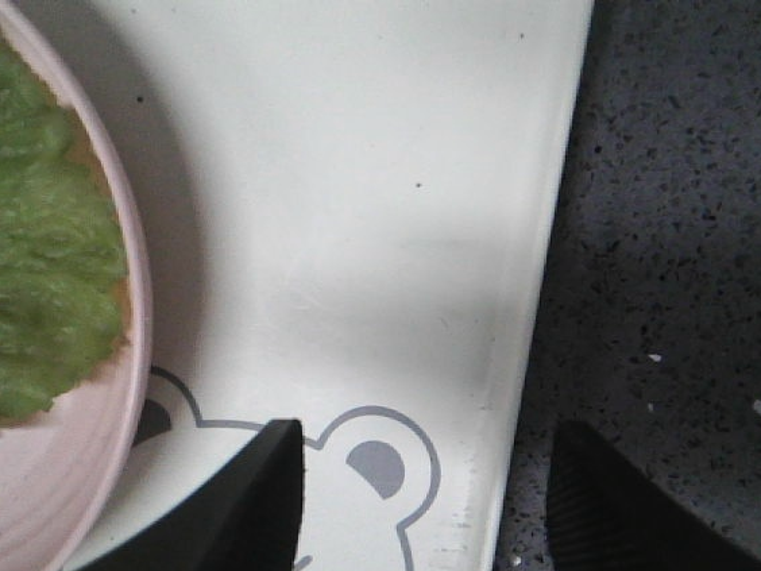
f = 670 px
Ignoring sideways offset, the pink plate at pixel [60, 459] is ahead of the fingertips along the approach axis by 2.9 inches.
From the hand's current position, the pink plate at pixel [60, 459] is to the left.
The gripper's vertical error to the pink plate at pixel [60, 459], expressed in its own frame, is 1.8 inches down.
